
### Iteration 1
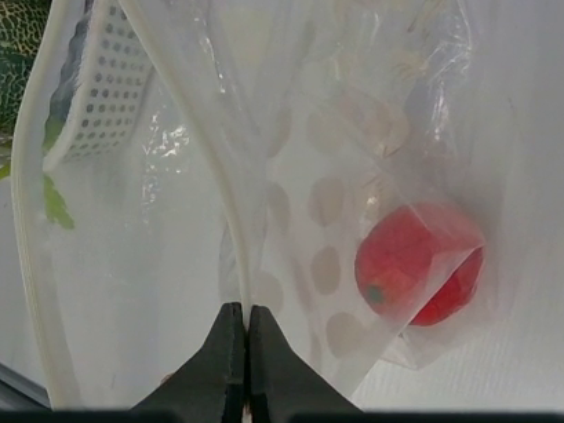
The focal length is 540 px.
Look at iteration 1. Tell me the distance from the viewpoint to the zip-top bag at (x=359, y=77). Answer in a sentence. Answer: Measured from the camera, the zip-top bag at (x=359, y=77) is 362 mm away.
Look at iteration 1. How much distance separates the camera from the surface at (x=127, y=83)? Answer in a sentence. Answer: Measured from the camera, the surface at (x=127, y=83) is 423 mm away.

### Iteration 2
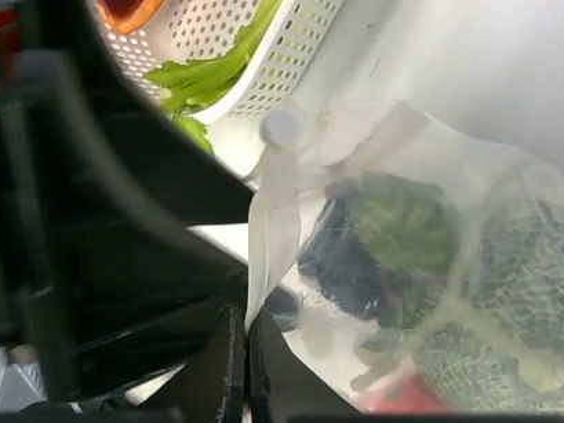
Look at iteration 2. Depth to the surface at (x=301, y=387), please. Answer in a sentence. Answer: The distance from the camera to the surface at (x=301, y=387) is 87 mm.
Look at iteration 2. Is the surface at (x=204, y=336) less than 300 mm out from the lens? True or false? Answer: true
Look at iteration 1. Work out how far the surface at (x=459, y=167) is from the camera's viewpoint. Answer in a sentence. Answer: The camera is separated from the surface at (x=459, y=167) by 334 mm.
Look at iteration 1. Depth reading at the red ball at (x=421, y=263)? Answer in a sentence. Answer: The red ball at (x=421, y=263) sits 323 mm from the camera.
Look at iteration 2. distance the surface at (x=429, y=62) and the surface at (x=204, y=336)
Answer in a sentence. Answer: The surface at (x=429, y=62) and the surface at (x=204, y=336) are 286 mm apart.
